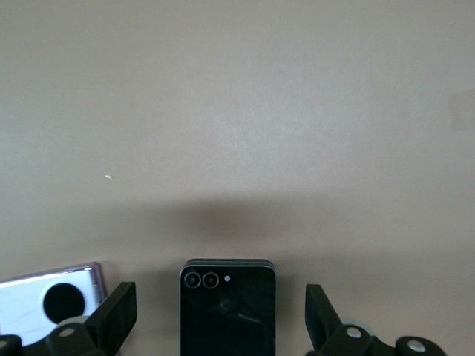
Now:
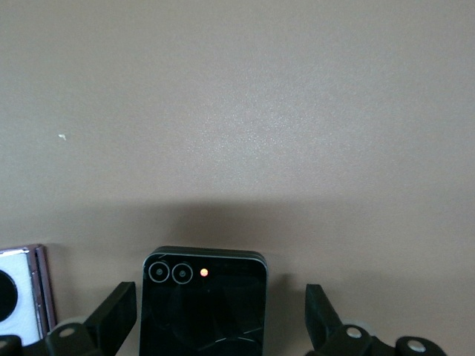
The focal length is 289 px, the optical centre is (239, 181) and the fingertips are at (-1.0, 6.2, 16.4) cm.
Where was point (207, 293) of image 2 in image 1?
[230, 294]
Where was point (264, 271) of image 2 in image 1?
[273, 275]
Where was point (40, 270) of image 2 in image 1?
[98, 282]
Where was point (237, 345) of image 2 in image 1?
[255, 337]
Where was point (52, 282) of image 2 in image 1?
[107, 291]
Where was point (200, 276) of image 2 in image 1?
[224, 281]
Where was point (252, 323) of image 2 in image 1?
[266, 316]
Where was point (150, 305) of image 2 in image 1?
[187, 306]
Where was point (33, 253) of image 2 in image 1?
[92, 270]
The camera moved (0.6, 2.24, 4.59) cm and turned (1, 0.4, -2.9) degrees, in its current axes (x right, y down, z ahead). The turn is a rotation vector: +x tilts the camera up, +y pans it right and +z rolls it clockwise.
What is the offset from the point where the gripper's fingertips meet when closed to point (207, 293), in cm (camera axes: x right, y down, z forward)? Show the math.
Same point in image 1: (230, 294)
Lens distortion: small
With the camera's turn undone = (230, 294) rotated by (-1, -0.4, 2.9) degrees = (222, 299)
Shift in x = 222 - 207 = 15 px
Pixels from centre = 222 - 239 = -17 px
Depth = (focal length * move right - pixels from centre * move ahead) / shift = (289 * 0.6 - (-17) * 4.59) / 15 = (173.4 - (-78.03)) / 15 = 251.43 / 15 = 16.8 cm
Right of the camera = (x - centre x) * depth / focal length = (207 - 239) * 16.8 / 289 = -1.9 cm
Down from the camera = (y - centre y) * depth / focal length = (293 - 181) * 16.8 / 289 = 6.5 cm
From the fingertips = (right, down, depth) - fingertips = (-1.9, 6.5, 16.8) - (-1.0, 6.2, 16.4) = (-0.9, 0.3, 0.4) cm
Between the fingers? yes
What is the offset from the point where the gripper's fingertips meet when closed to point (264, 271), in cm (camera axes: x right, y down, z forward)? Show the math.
Same point in image 1: (273, 275)
Lens distortion: small
With the camera's turn undone = (273, 275) rotated by (-1, -0.4, 2.9) degrees = (266, 282)
Shift in y = 282 - 271 = 11 px
Pixels from centre = 282 - 181 = 101 px
Depth = (focal length * move down - pixels from centre * move ahead) / shift = (289 * 2.24 - 101 * 4.59) / 11 = (647.36 - 463.59) / 11 = 183.77 / 11 = 16.7 cm
Right of the camera = (x - centre x) * depth / focal length = (264 - 239) * 16.7 / 289 = 1.4 cm
Down from the camera = (y - centre y) * depth / focal length = (271 - 181) * 16.7 / 289 = 5.2 cm
From the fingertips = (right, down, depth) - fingertips = (1.4, 5.2, 16.7) - (-1.0, 6.2, 16.4) = (2.4, -1.0, 0.3) cm
Between the fingers? maybe
